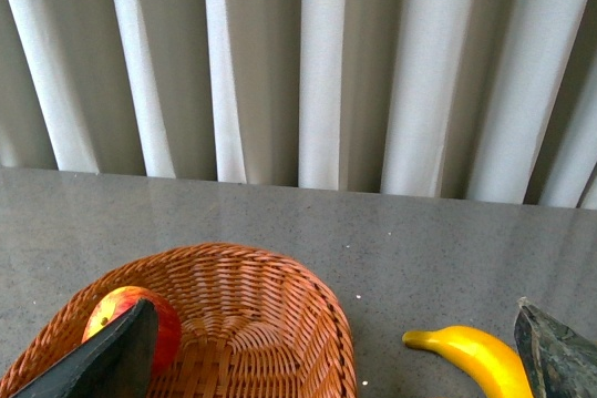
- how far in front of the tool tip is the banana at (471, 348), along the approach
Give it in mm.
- 196mm
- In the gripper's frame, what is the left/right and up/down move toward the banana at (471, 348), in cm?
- right 14.6cm and down 21.5cm
